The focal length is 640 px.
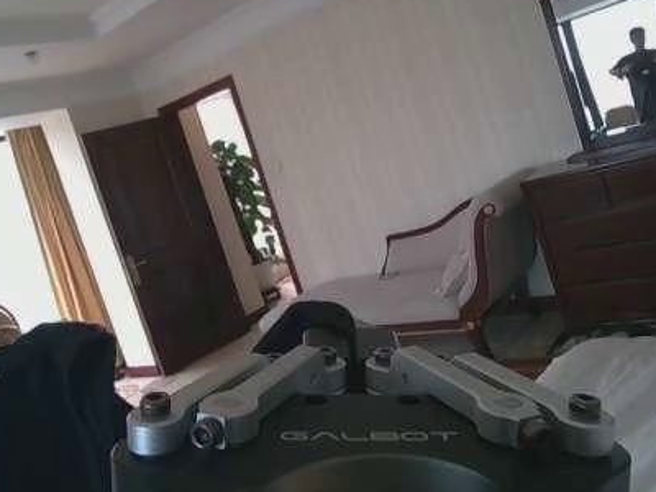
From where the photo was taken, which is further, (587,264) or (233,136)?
(233,136)

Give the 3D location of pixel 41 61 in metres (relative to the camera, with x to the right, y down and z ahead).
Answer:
(-1.888, -1.215, 4.089)

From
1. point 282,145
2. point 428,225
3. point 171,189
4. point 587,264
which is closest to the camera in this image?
point 587,264

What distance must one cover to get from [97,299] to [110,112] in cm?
151.9

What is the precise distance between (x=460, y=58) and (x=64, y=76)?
117.30 inches

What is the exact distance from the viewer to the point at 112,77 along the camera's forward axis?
510.6 centimetres

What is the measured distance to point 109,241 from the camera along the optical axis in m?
4.89

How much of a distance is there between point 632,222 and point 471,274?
789 millimetres

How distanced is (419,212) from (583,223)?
1.23 m

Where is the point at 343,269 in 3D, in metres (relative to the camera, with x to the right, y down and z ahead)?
(0.110, 0.167, 4.673)

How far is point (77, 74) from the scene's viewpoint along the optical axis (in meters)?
4.86

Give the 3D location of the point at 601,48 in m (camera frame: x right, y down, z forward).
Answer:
(1.390, -1.007, 3.206)

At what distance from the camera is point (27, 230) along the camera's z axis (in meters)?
5.09

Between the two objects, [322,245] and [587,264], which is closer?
[587,264]

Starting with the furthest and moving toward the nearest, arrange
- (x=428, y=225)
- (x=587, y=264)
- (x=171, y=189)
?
(x=171, y=189) → (x=428, y=225) → (x=587, y=264)

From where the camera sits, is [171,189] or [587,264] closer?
[587,264]

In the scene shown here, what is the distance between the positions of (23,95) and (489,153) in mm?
3276

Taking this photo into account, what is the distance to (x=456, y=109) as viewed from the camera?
379.7 cm

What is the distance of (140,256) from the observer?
196.23 inches

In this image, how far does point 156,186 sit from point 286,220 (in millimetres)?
1159

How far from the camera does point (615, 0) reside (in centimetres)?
309.4

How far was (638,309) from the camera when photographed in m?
3.09

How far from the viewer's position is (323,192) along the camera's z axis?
14.953 feet
